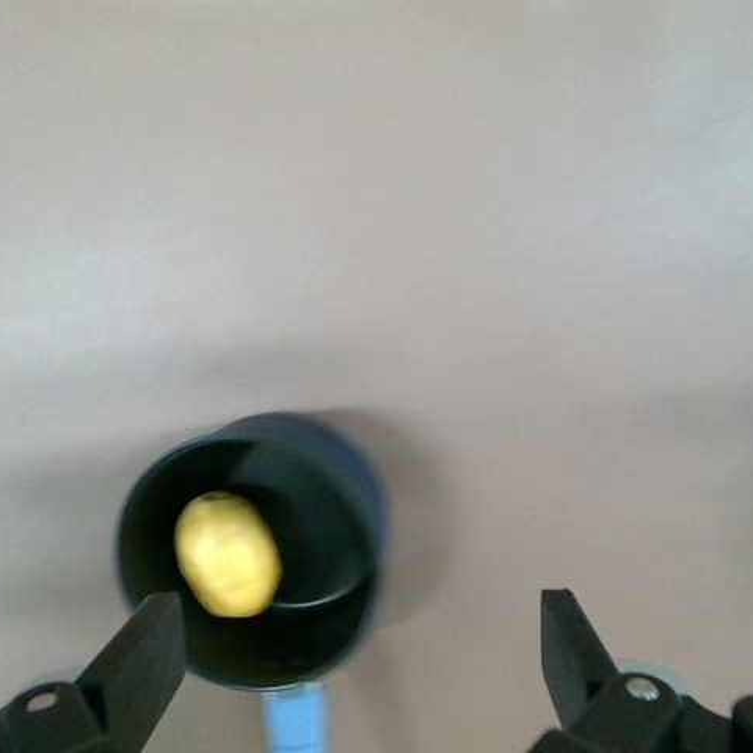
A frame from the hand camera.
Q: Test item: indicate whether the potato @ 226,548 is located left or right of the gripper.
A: left
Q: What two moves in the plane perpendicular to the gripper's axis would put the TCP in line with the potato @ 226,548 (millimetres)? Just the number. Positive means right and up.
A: [-105, -81]
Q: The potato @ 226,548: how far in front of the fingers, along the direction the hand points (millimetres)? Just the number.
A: 235
